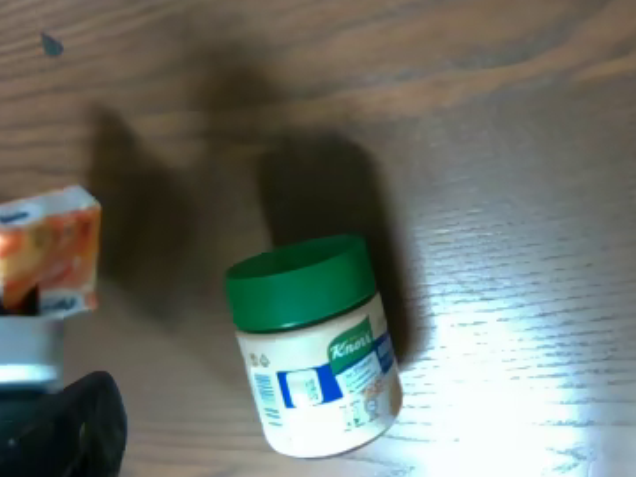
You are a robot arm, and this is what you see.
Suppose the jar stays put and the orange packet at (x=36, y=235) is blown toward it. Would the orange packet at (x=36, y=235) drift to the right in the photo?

yes

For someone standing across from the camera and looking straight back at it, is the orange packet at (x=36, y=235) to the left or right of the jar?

right

